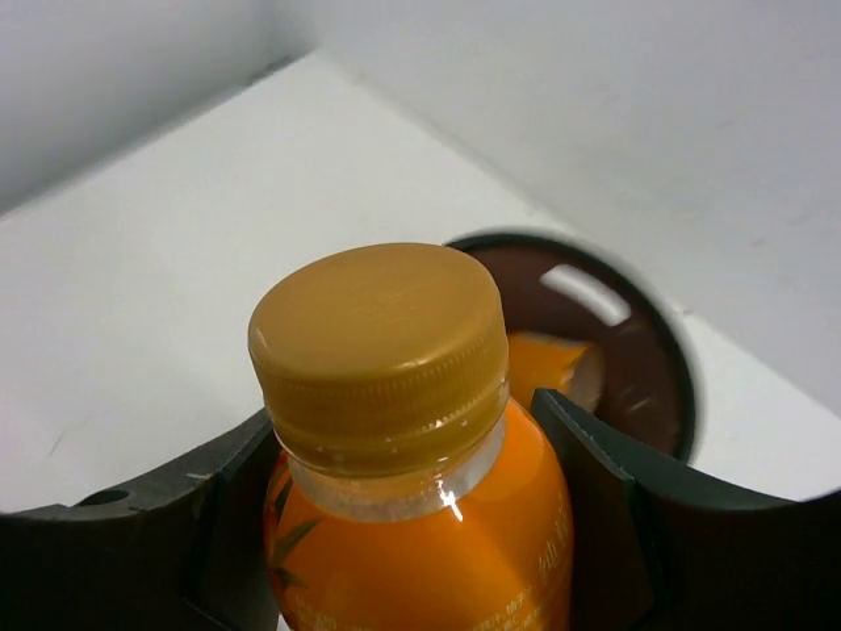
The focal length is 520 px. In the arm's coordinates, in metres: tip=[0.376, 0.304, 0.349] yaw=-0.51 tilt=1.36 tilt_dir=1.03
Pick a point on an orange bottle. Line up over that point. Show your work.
Orange bottle: pixel (415, 515)
Spot straight below the gripper: (420, 400)
Error right in the image ≈ -0.007 m
Error up in the image ≈ -0.041 m
Image right, in the arm's axes = (cos(yaw), sin(yaw)) = (cos(-0.51), sin(-0.51)) = (0.873, -0.488)
Image up, in the arm's axes = (-sin(yaw), cos(yaw)) = (0.488, 0.873)
Move = error right × image right + error up × image up = -0.007 × (0.873, -0.488) + (-0.041) × (0.488, 0.873) = (-0.026, -0.032) m
Target = tip + move = (0.376, 0.304) + (-0.026, -0.032) = (0.350, 0.272) m
Length of the move = √((-0.026)² + (-0.032)²) = 0.041 m
Lined up already (within 0.02 m)? 0.041 ≥ 0.02, so no
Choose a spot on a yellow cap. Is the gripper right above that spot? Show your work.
Yellow cap: pixel (377, 345)
Spot straight below the gripper: (420, 400)
Error right in the image ≈ -0.015 m
Error up in the image ≈ -0.019 m (measured parallel to the ground, though from here the point appears above the landing spot)
Image right, in the arm's axes = (cos(yaw), sin(yaw)) = (cos(-0.51), sin(-0.51)) = (0.873, -0.488)
Image up, in the arm's axes = (-sin(yaw), cos(yaw)) = (0.488, 0.873)
Move = error right × image right + error up × image up = -0.015 × (0.873, -0.488) + (-0.019) × (0.488, 0.873) = (-0.022, -0.009) m
Target = tip + move = (0.376, 0.304) + (-0.022, -0.009) = (0.354, 0.295) m
Length of the move = √((-0.022)² + (-0.009)²) = 0.024 m
Lined up (within 0.02 m)? 0.024 ≥ 0.02, so no
